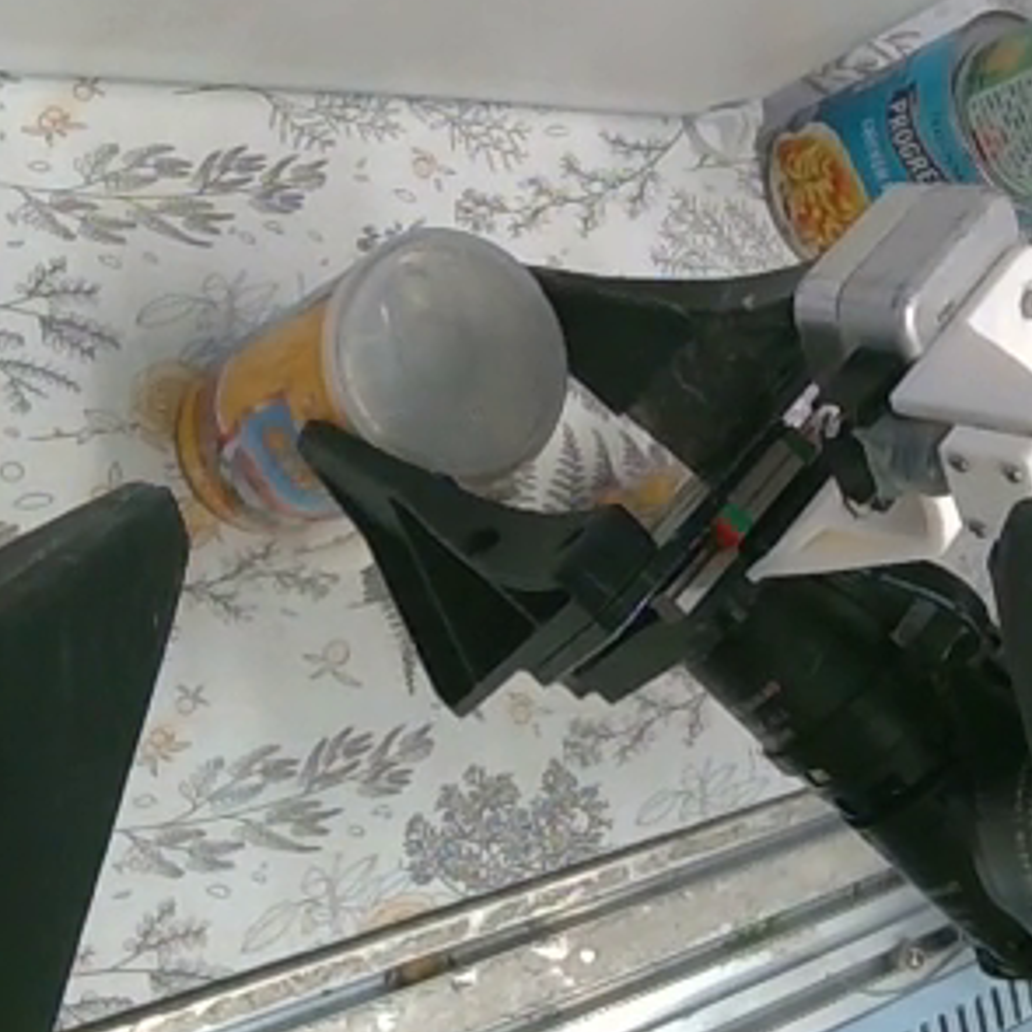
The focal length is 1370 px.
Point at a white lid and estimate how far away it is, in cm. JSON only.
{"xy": [446, 351], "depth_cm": 34.1}
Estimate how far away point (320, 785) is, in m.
0.443
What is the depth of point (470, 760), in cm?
47.2
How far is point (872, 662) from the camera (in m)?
0.292
